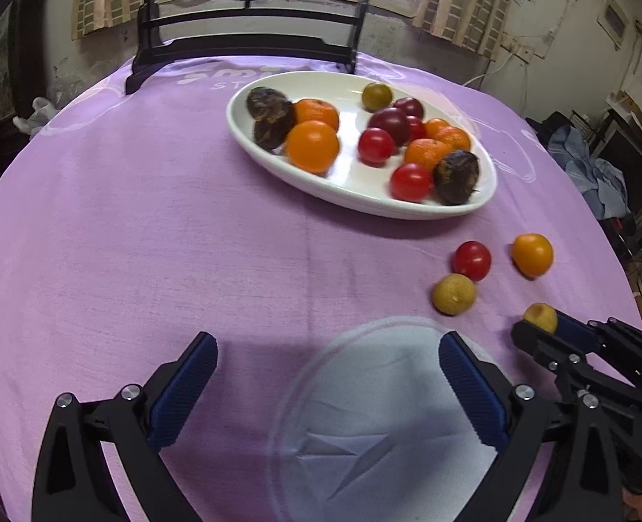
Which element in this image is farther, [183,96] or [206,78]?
[206,78]

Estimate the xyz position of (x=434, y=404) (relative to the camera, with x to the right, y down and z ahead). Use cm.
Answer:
(6.1, 7.8, 12.4)

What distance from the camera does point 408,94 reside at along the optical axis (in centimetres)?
29.7

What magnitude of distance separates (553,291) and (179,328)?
29.7 centimetres

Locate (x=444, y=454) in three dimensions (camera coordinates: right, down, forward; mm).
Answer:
(65, 103, 107)

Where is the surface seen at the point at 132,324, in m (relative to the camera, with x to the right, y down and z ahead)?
(-0.104, 0.035, 0.121)

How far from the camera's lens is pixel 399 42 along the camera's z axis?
761 mm

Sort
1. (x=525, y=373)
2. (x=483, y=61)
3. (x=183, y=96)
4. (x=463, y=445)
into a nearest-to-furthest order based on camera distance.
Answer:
1. (x=463, y=445)
2. (x=525, y=373)
3. (x=183, y=96)
4. (x=483, y=61)

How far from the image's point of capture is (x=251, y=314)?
0.14m

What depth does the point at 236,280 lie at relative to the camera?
0.15 metres

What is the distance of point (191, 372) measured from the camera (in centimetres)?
8.7

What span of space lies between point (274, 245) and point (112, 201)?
13.9 cm

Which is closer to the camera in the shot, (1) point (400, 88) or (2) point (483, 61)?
(1) point (400, 88)

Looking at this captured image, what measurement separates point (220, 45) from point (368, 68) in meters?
0.27

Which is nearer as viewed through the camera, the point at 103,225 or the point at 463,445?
the point at 463,445

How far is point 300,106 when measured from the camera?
0.19 m

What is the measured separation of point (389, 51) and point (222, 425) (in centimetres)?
116.3

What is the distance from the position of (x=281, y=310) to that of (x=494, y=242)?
189 millimetres

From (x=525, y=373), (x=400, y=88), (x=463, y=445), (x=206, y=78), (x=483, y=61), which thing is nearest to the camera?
(x=463, y=445)

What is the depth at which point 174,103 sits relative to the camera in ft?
0.82

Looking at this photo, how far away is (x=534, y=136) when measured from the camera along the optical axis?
414mm

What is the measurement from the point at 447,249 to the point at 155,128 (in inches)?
11.65

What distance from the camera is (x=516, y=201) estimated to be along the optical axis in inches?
9.77
